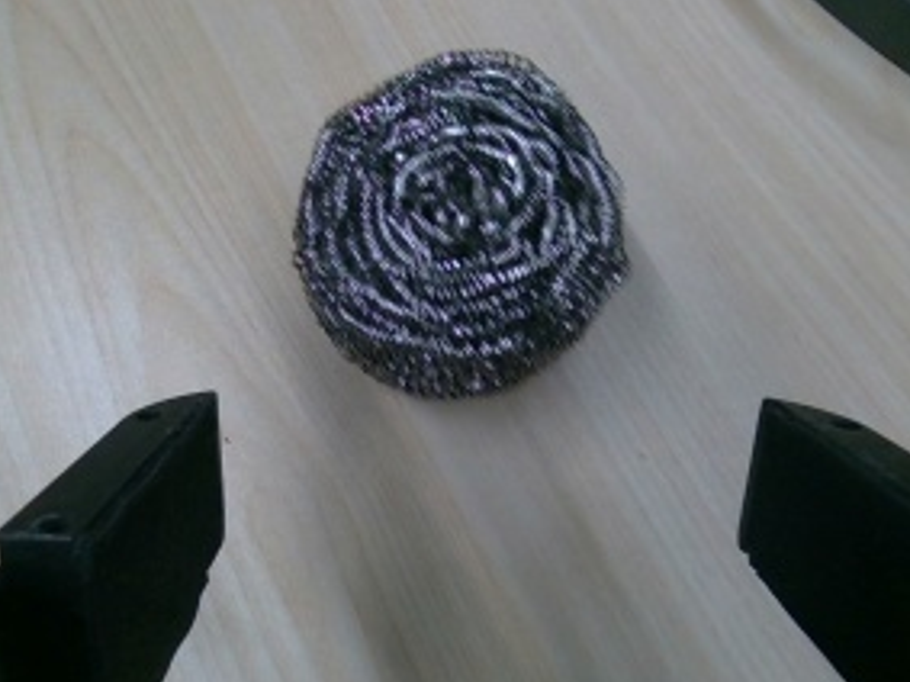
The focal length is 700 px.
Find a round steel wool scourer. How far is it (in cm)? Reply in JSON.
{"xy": [464, 262], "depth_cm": 11.1}
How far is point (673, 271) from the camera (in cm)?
15.0
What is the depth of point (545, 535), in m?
0.139
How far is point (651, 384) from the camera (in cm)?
14.5
